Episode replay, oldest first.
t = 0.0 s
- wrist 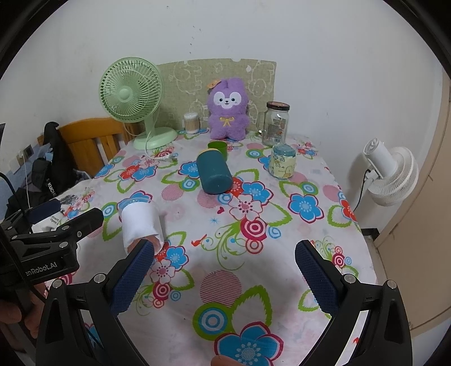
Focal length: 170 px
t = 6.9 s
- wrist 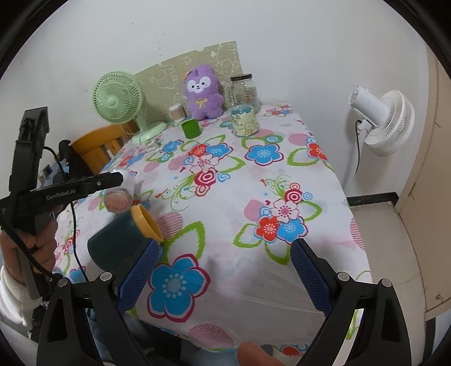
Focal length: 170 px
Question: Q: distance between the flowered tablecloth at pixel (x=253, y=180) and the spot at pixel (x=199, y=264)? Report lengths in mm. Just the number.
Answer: 164

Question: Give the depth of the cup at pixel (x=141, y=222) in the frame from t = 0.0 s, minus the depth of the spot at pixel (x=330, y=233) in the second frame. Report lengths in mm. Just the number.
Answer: 44

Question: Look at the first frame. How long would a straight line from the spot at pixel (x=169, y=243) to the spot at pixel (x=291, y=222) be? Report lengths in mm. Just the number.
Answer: 220

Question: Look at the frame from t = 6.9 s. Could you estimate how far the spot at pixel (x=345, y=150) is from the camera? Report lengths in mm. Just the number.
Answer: 685

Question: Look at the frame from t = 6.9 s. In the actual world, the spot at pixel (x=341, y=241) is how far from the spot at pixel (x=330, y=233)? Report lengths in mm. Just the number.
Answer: 18

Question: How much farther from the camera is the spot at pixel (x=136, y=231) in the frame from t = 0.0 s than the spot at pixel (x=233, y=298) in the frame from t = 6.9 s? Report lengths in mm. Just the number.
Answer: 57

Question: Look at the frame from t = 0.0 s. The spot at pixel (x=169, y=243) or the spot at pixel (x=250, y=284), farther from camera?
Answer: spot at pixel (x=169, y=243)

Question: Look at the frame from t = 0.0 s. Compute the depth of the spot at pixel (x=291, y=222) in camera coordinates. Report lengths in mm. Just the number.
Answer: 302

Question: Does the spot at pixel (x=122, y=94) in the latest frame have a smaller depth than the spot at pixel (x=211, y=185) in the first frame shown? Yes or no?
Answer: No

